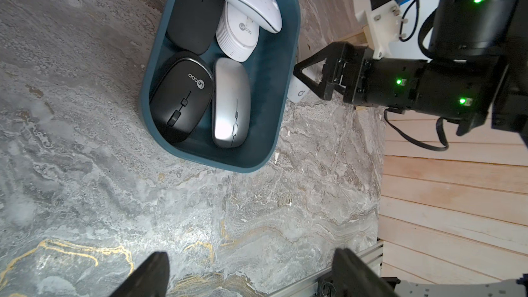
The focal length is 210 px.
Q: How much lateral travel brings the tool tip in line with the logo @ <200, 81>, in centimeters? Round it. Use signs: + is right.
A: -6
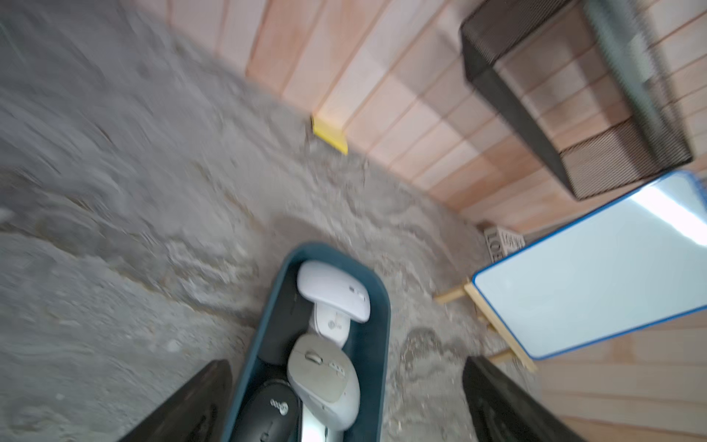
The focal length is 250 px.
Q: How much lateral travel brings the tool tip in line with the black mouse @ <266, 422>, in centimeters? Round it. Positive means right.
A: -8
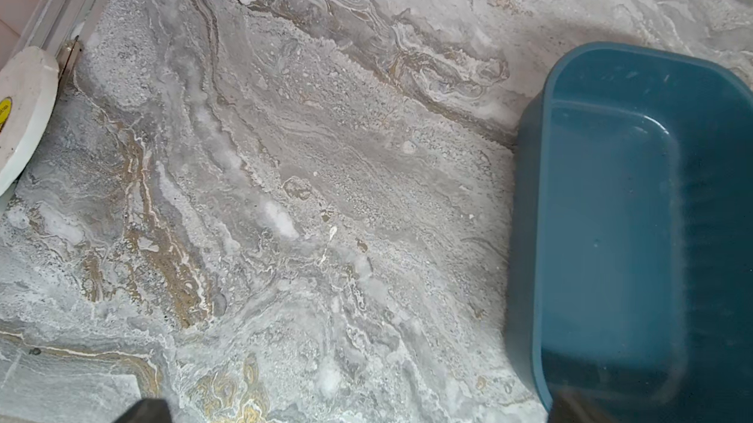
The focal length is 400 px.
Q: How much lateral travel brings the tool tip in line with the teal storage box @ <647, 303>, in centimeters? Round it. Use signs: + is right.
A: 22
